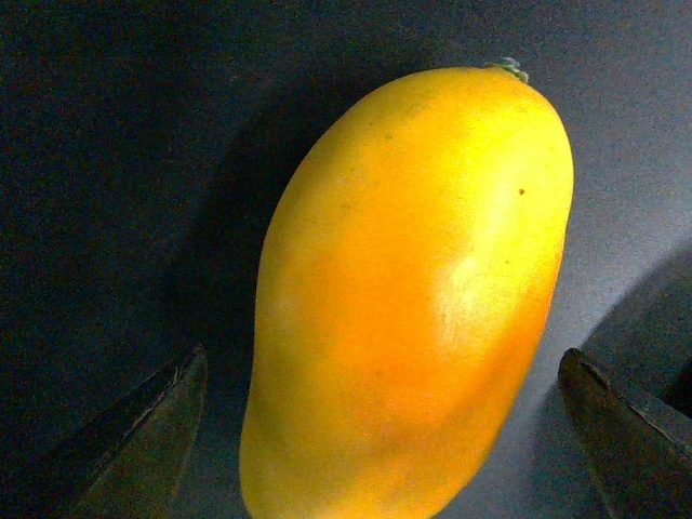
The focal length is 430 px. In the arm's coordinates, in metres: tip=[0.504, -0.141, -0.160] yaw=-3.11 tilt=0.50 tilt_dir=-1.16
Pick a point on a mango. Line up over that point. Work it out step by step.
Mango: pixel (411, 293)
Spot straight below the gripper: (380, 361)
Gap right in the picture ≈ 0.008 m
Gap up in the picture ≈ 0.020 m
Picture right, in the arm's axes = (cos(yaw), sin(yaw)) = (cos(-3.11), sin(-3.11)) = (-1.000, -0.032)
Picture up, in the arm's axes = (-sin(yaw), cos(yaw)) = (0.032, -1.000)
Move = gap right × picture right + gap up × picture up = 0.008 × (-1.000, -0.032) + 0.020 × (0.032, -1.000) = (-0.007, -0.020) m
Goal = tip + move = (0.504, -0.141) + (-0.007, -0.020) = (0.497, -0.161) m
Length of the move = √((-0.007)² + (-0.020)²) = 0.021 m
Already lined up (within 0.02 m)? 0.021 ≥ 0.02, so no
